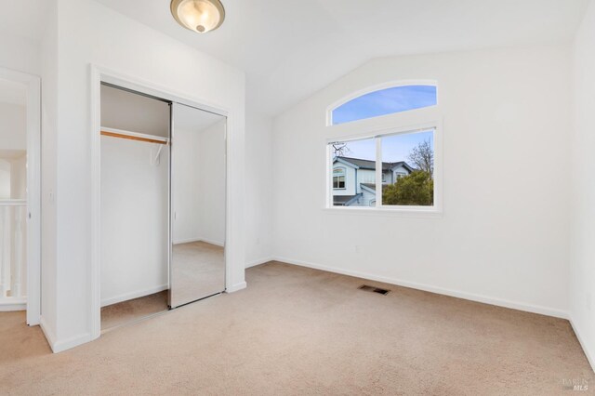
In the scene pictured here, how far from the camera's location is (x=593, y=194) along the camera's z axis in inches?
80.4

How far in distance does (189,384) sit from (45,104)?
263 cm

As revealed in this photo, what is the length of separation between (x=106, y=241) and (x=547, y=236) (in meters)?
4.45

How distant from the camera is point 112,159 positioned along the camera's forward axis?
3.00m

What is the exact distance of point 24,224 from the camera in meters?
3.04

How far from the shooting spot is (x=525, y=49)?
290 cm

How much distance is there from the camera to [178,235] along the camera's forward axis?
299cm

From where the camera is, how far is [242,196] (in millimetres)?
3549

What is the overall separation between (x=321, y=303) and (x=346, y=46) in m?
3.02

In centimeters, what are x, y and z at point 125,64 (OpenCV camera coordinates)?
(-150, -117, 249)

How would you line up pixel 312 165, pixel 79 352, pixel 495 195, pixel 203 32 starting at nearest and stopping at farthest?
pixel 79 352 → pixel 203 32 → pixel 495 195 → pixel 312 165

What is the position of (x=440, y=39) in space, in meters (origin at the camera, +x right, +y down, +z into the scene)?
(1.51, -1.67, 3.01)

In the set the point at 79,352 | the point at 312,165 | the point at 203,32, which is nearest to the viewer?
the point at 79,352

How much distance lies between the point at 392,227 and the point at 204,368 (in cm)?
275

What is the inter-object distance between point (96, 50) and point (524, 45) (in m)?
3.97

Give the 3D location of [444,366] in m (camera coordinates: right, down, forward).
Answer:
(1.02, 1.17, 1.98)

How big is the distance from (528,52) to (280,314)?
11.9 feet

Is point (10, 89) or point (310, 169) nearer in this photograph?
point (10, 89)

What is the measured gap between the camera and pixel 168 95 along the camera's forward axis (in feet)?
9.22

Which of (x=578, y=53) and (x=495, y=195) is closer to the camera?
(x=578, y=53)

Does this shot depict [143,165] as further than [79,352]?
Yes

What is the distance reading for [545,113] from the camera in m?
2.81

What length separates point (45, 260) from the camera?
2.50m
